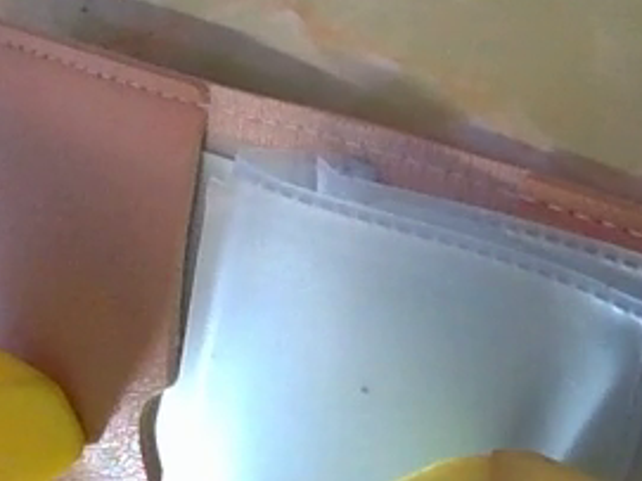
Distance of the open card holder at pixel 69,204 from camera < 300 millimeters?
yes
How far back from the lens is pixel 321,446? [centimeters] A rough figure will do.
11 centimeters
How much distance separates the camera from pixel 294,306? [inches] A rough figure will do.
4 inches
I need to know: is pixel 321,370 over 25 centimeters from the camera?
no
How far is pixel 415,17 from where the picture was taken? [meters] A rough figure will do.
0.10 meters
